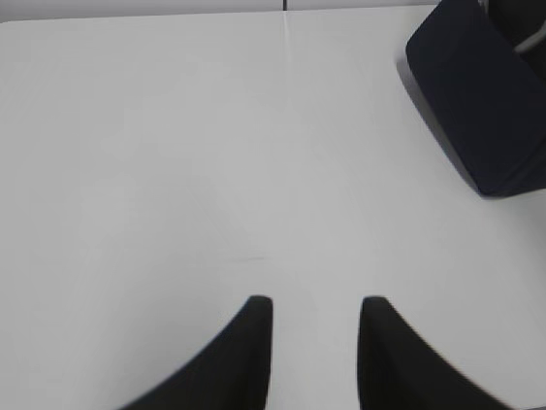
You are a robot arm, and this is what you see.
| lateral and vertical end effector move to the lunch bag at [514, 117] | 18.1cm to the right and 0.1cm up |
| TCP to the lunch bag at [514, 117] along tool axis | 34.1cm |
